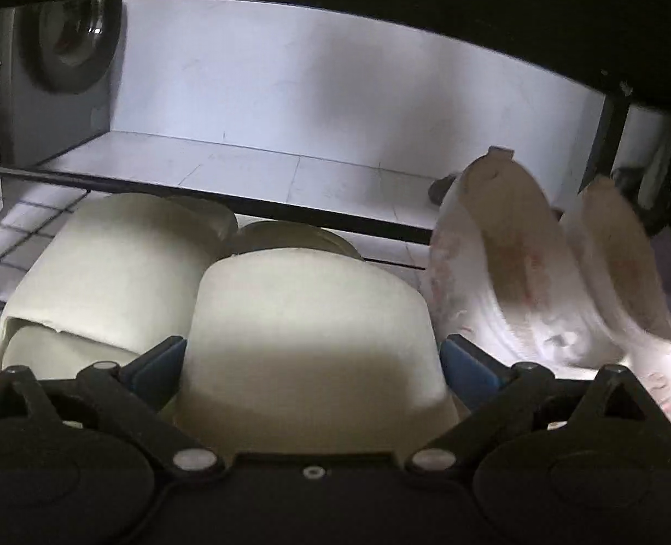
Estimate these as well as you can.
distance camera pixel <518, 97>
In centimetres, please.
approximately 130.2 centimetres
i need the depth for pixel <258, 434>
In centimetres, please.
approximately 9.4 centimetres
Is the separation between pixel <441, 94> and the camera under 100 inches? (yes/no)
yes
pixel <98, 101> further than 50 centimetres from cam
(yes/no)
yes
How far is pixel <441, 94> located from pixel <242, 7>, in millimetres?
approximately 767 millimetres
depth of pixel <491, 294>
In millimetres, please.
approximately 184 millimetres
